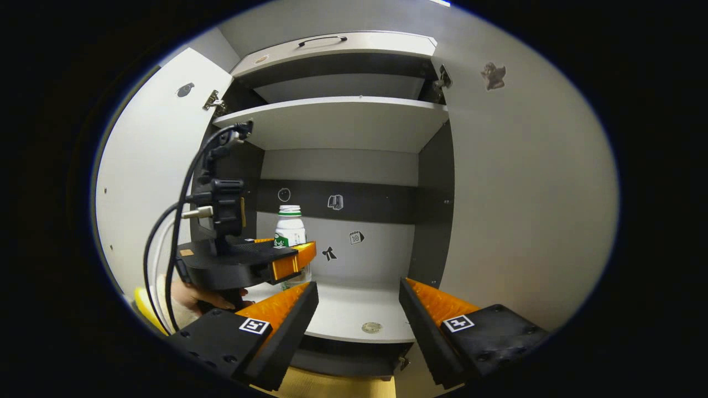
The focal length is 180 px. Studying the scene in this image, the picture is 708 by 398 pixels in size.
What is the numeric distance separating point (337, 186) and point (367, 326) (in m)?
0.393

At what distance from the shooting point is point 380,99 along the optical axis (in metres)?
0.231

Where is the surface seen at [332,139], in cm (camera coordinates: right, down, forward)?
(-5.6, -18.0, 40.9)

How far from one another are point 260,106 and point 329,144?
22.6cm

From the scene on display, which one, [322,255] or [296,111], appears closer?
[296,111]

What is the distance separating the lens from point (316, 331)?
0.746ft

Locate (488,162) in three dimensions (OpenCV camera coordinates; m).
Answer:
(0.127, -0.044, 0.127)

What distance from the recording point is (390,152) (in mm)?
458

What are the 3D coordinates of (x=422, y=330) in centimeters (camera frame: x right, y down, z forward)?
(4.0, 8.5, 7.2)

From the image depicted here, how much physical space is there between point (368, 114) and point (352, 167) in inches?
8.17

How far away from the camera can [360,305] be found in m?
0.342

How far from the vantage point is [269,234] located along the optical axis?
50.0 centimetres

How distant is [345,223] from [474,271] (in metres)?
0.368

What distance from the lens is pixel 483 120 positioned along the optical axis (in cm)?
12.3

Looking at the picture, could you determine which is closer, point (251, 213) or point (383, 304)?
point (383, 304)

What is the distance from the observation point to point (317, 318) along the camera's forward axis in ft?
0.902

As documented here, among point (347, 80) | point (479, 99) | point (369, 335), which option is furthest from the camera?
point (347, 80)

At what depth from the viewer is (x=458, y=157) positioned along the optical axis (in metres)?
0.192

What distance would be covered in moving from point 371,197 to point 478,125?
348mm

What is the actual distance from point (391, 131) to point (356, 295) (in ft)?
1.455

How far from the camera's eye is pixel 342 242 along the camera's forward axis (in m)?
0.475

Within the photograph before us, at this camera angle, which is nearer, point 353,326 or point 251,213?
point 353,326

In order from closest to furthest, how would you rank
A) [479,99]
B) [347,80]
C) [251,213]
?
1. [479,99]
2. [347,80]
3. [251,213]
